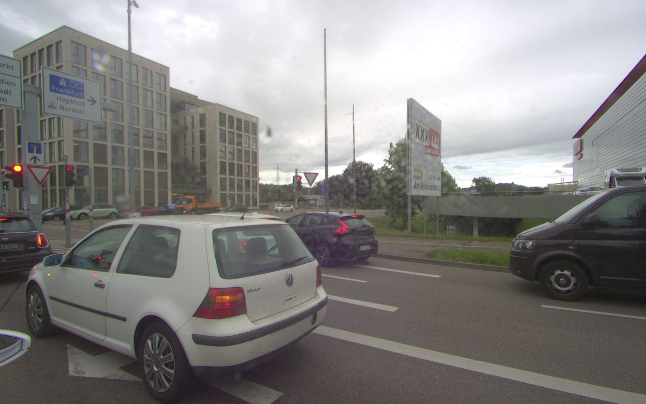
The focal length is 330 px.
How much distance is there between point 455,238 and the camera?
537 inches

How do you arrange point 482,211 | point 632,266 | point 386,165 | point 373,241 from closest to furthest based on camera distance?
point 632,266
point 373,241
point 482,211
point 386,165

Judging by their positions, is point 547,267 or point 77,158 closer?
point 547,267

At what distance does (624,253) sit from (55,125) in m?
67.3

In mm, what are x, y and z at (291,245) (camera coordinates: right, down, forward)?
(-346, 389, 3611)

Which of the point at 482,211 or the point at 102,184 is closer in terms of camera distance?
the point at 482,211

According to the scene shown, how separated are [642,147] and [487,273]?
88230 mm

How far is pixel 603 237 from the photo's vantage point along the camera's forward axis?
533 centimetres

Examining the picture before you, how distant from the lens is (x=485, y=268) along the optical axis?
27.9 feet

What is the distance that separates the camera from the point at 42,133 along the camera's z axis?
52.5 meters

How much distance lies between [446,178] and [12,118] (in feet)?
242

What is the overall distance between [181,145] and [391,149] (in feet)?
206

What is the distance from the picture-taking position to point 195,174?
2886 inches

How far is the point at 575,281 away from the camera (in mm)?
5524

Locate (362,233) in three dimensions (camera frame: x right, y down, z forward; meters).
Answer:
(1.05, 0.66, 8.83)

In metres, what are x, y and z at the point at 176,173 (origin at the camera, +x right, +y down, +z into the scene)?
(-31.32, -7.04, 70.56)

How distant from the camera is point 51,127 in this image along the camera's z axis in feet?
168

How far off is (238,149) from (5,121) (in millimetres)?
42120

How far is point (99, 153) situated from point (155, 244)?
60392 mm

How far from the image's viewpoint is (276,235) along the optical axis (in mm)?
3704

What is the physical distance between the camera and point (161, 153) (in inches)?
2431

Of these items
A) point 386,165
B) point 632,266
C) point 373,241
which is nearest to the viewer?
point 632,266

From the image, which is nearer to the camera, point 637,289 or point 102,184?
point 637,289
